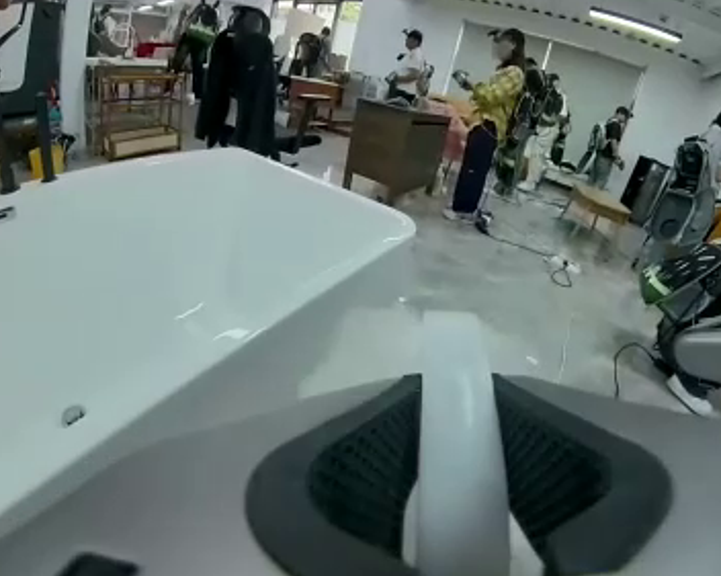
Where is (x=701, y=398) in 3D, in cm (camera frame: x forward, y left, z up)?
(82.7, -140.3, -58.3)

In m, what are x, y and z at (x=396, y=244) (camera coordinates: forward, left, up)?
(0.598, -0.068, 0.083)

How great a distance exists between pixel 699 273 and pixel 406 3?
5.961 metres

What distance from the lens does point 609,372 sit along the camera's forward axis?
41.02 inches

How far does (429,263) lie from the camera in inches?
64.65

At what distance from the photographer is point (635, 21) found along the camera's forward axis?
1.613 metres

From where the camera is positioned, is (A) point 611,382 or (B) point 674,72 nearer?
(A) point 611,382

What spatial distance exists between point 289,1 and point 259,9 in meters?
5.491

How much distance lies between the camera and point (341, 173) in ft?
8.967

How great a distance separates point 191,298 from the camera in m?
0.934

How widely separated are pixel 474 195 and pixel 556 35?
12.640 feet

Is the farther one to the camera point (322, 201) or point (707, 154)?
point (707, 154)

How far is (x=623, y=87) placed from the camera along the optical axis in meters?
2.883

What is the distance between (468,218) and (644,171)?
338.6cm

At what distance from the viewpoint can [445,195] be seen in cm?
267.9

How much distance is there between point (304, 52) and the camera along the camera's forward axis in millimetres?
3714

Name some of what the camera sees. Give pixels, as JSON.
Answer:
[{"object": "white handle", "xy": [457, 470]}]
